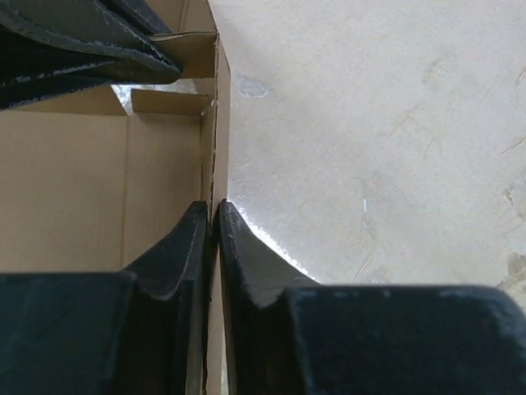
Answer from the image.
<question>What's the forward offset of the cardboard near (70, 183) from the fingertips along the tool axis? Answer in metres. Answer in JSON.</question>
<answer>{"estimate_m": 0.067}</answer>
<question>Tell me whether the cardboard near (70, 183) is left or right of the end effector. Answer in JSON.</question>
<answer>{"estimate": "left"}</answer>
